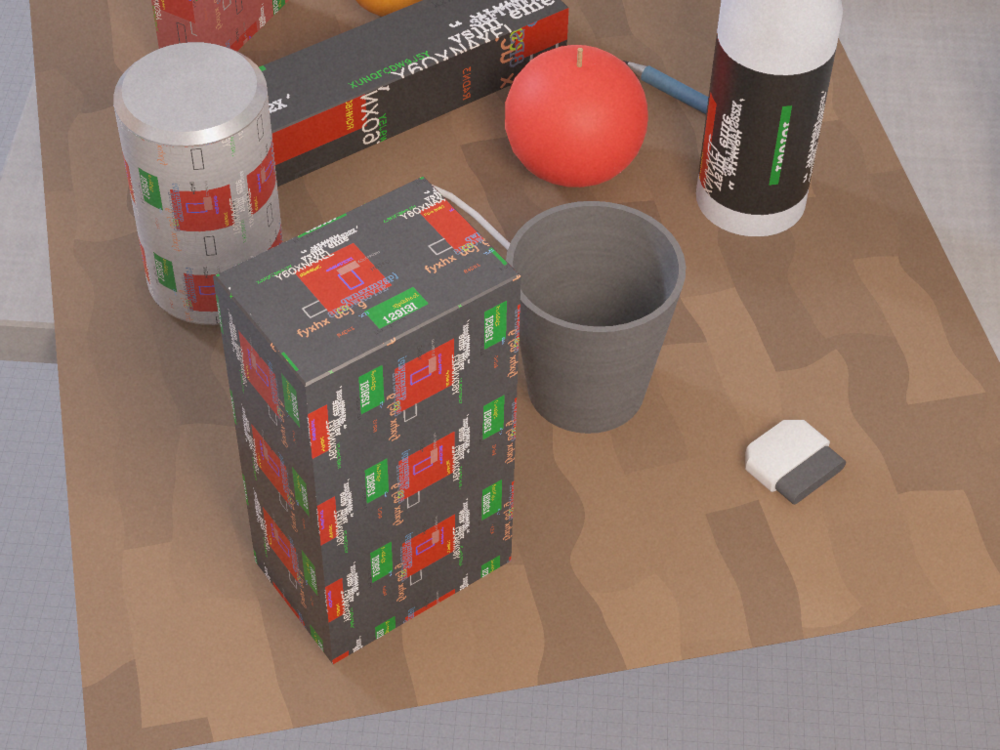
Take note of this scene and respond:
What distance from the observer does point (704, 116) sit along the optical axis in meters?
0.987

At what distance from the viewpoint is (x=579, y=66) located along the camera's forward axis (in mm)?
911

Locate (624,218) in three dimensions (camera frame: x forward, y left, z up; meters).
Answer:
(0.828, -0.055, 0.069)

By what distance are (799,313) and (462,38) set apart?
226mm

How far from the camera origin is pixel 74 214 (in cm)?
93.4

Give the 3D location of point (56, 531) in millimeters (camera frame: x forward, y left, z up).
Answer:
(1644, 386, -136)

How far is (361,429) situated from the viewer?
67.1cm

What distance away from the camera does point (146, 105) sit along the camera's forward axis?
0.805m

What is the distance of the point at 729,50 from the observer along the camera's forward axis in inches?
33.75

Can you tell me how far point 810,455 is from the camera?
83.2 centimetres

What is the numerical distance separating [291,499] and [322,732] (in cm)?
84.8

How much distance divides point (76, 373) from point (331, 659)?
7.83 inches

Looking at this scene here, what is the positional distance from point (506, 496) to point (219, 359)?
181mm

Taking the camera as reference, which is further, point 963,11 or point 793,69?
point 963,11

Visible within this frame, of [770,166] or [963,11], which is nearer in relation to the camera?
[770,166]

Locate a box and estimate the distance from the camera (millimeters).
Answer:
[375,411], 669 millimeters

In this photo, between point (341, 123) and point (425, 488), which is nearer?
point (425, 488)

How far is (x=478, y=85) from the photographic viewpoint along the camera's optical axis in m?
0.984
